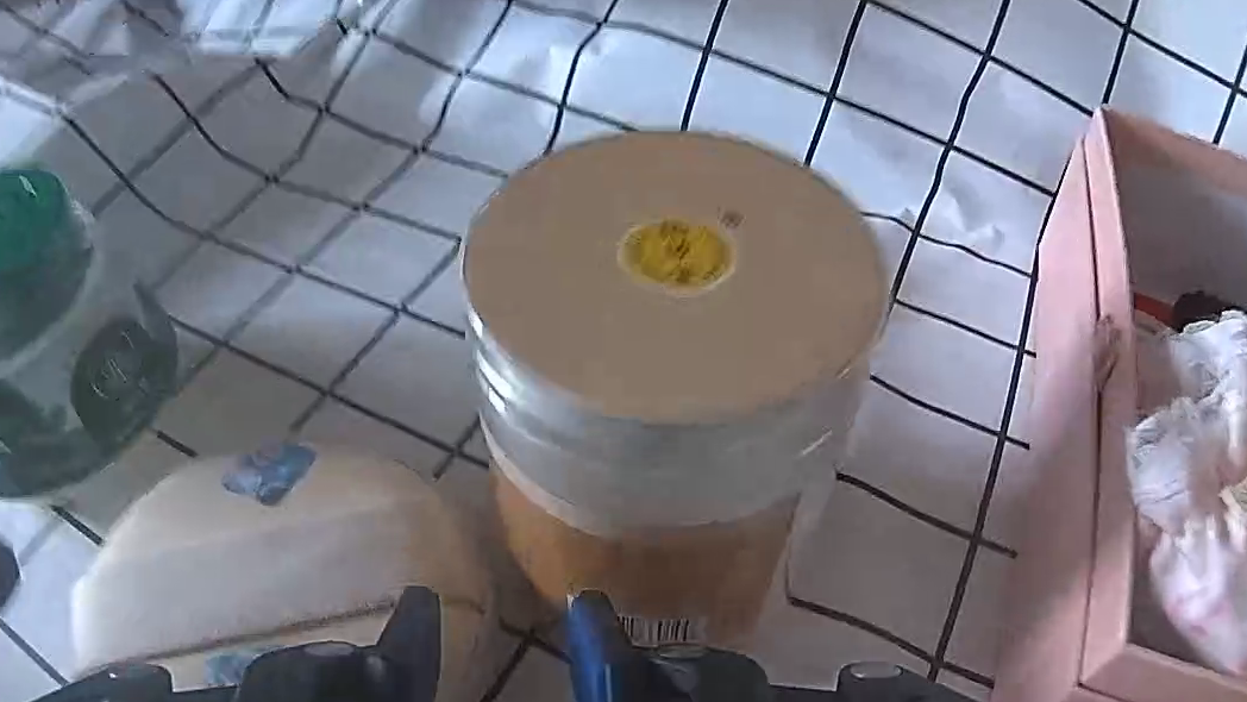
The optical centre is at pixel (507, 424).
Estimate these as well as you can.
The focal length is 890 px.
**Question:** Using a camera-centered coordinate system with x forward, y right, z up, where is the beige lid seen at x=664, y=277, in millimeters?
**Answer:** (145, 26, 23)

